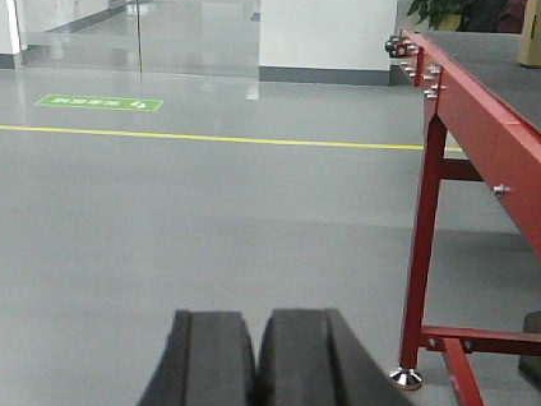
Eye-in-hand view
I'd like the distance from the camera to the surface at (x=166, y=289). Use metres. 1.851 metres
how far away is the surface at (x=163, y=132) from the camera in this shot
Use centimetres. 327.0 centimetres
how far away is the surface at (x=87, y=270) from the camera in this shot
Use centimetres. 194.2 centimetres
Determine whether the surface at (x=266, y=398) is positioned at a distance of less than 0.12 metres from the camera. Yes
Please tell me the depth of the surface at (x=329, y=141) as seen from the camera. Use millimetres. 3205 millimetres
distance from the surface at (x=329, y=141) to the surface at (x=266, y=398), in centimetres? 314.3 centimetres
